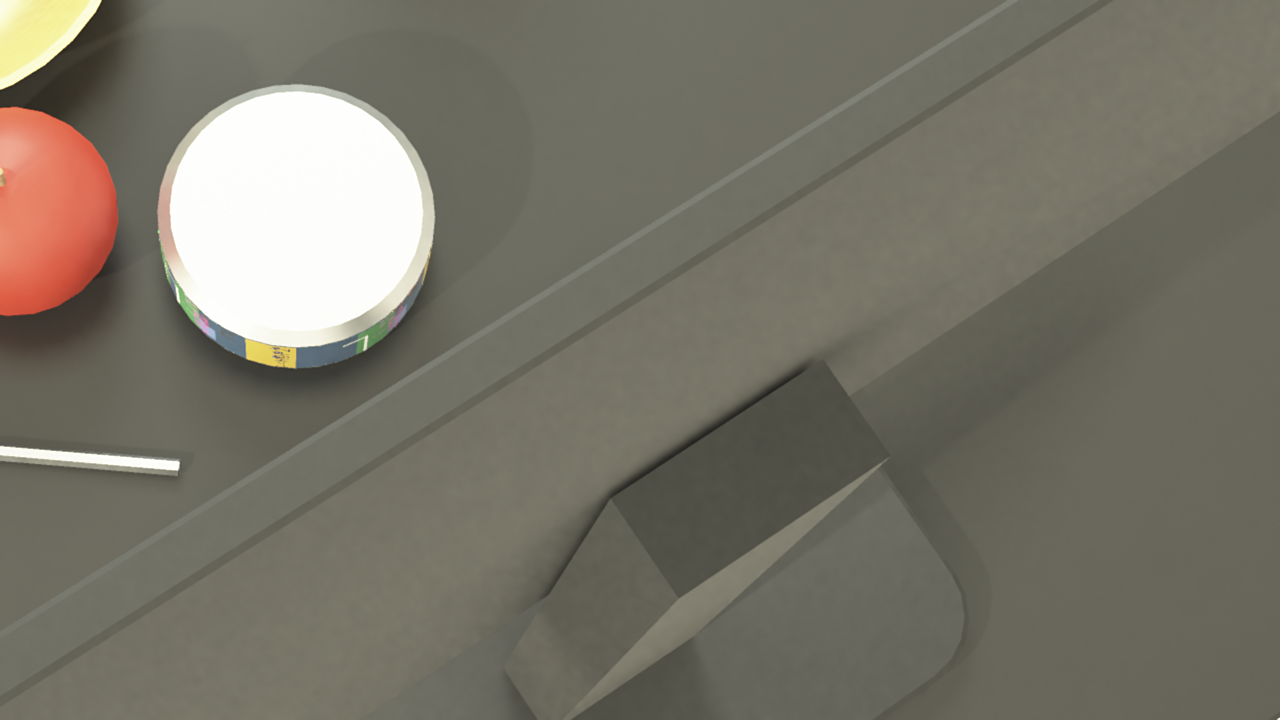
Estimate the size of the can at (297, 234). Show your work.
Actual size ≈ 8.8 cm
Edge pixels: (287, 85), (306, 367)
Size in pixels = √((306 − 287)² + (367 − 85)²) = 283 px
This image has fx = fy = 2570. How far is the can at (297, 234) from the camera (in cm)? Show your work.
Distance = focal length × actual size ÷ size in pixels = 2570 × 8.8 ÷ 283 = 79.9 cm
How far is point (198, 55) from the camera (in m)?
0.835
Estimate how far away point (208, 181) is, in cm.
78.9
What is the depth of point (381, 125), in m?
0.801
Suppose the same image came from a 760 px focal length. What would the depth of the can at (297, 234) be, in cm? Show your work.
Distance = focal length × actual size ÷ size in pixels = 760 × 8.8 ÷ 283 = 23.6 cm
